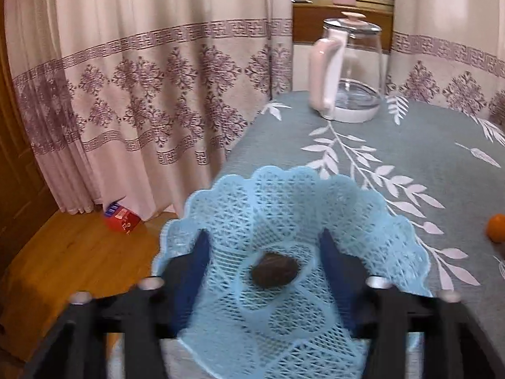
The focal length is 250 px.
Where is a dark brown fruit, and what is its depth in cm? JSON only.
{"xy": [274, 270], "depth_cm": 19.9}
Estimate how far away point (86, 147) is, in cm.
93.8
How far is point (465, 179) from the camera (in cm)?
30.8
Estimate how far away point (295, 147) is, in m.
0.38
